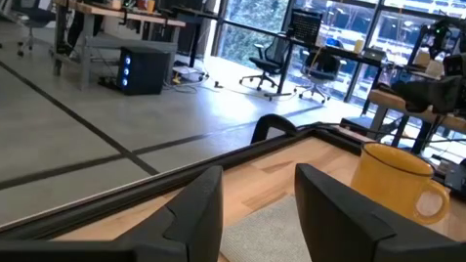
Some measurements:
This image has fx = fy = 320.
To reach the grey cloth @ (x=263, y=243), the yellow mug @ (x=394, y=174) would have to move horizontally in the image, toward the left.
The way the yellow mug @ (x=394, y=174) must go, vertically in the frame, to land at the grey cloth @ (x=263, y=243) is down.
